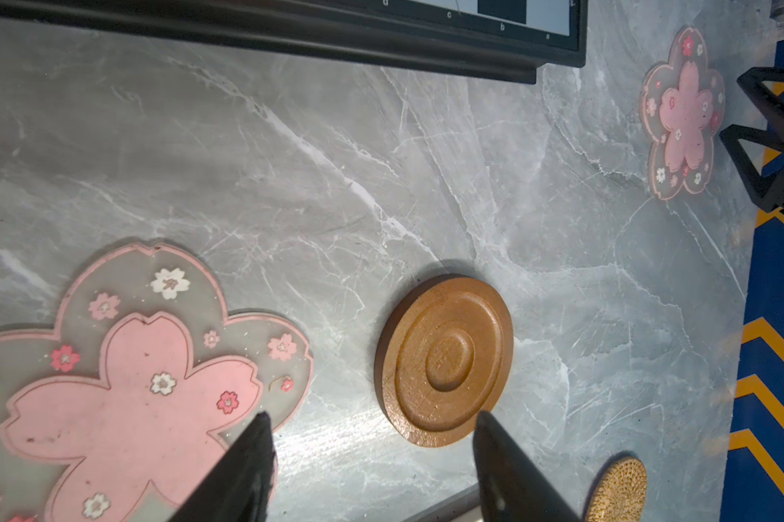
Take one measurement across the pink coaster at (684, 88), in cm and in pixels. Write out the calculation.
Real span ≈ 14.9 cm
Opposite edges: (674, 41), (695, 193)
Span in pixels = sqrt((695 - 674)^2 + (193 - 41)^2) = 153 px
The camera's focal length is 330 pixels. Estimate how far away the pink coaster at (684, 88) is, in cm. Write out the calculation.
Depth = focal length * real span / span in pixels = 330 * 14.9 / 153 = 32.1 cm
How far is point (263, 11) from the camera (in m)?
0.132
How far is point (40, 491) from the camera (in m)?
0.144
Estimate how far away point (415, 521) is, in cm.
23.8
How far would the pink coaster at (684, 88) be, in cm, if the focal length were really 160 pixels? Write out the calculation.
Depth = focal length * real span / span in pixels = 160 * 14.9 / 153 = 15.6 cm
